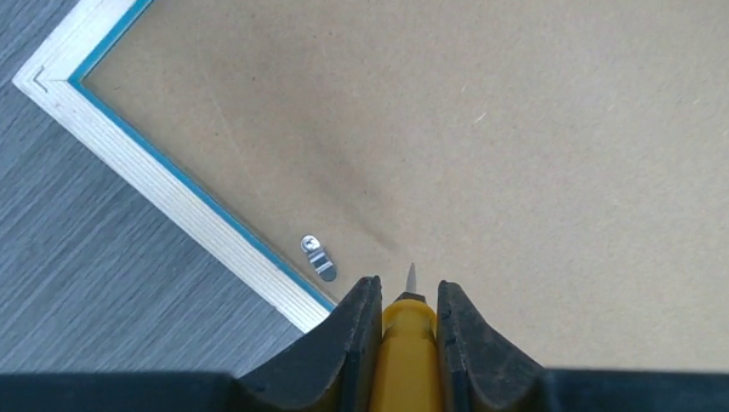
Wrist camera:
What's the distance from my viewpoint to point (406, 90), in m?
0.226 m or so.
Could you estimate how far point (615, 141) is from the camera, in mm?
Point (615, 141) sits about 228 mm away.
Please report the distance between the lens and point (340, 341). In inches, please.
I'd estimate 3.8 in.
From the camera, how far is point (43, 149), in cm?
Roughly 23.9 cm from the viewpoint.
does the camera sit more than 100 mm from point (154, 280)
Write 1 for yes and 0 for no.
1
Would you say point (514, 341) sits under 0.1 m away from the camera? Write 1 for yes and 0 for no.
0
